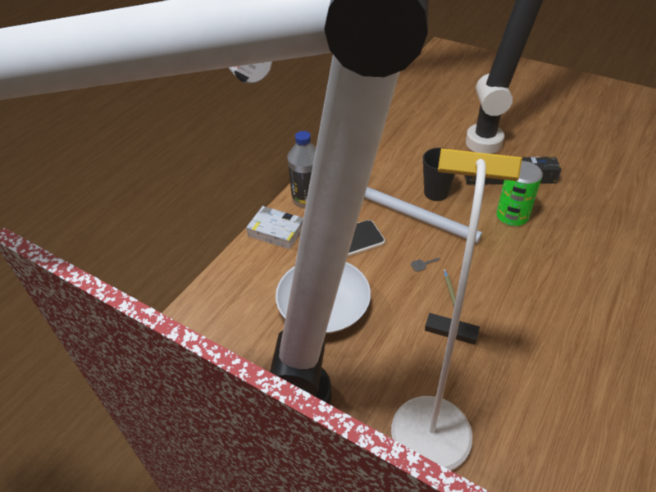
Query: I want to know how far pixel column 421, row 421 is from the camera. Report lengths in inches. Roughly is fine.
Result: about 33 inches
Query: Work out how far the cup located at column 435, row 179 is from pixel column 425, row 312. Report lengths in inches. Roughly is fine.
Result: about 12 inches
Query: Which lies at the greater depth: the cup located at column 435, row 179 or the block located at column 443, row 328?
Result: the cup
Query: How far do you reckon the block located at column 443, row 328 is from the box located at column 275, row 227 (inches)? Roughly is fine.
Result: about 15 inches
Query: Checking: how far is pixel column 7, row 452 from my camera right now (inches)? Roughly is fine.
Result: about 65 inches
